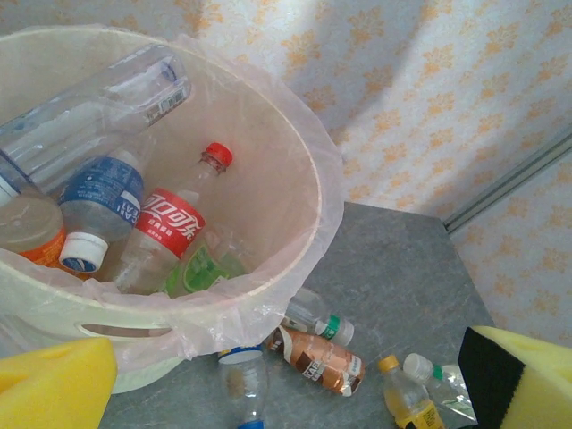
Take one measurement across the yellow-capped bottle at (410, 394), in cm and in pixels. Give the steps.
Actual span ≈ 6.4 cm
Edges: (388, 407), (424, 388)
Apparent span = sqrt((424 - 388)^2 + (407 - 388)^2) = 41 px
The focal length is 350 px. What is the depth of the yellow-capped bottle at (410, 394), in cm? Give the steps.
Distance from the camera = focal length * actual span / apparent span = 350 * 6.4 / 41 = 54.6 cm
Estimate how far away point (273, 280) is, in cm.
22.1
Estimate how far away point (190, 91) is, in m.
0.348
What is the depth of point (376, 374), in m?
0.569
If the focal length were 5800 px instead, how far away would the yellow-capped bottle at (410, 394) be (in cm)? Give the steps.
Distance from the camera = focal length * actual span / apparent span = 5800 * 6.4 / 41 = 905.4 cm
